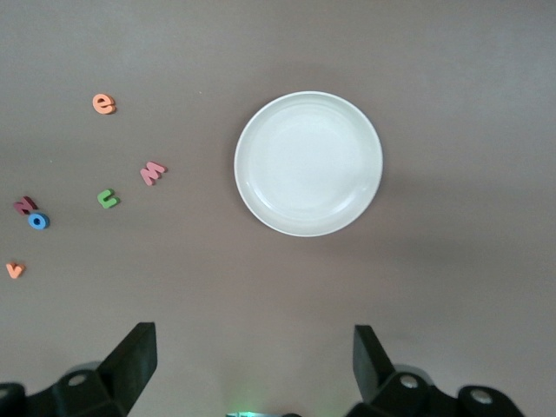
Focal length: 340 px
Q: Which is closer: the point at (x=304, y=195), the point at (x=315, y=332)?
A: It's the point at (x=304, y=195).
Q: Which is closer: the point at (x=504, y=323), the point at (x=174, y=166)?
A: It's the point at (x=174, y=166).
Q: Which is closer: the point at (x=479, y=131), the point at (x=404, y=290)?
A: It's the point at (x=479, y=131).
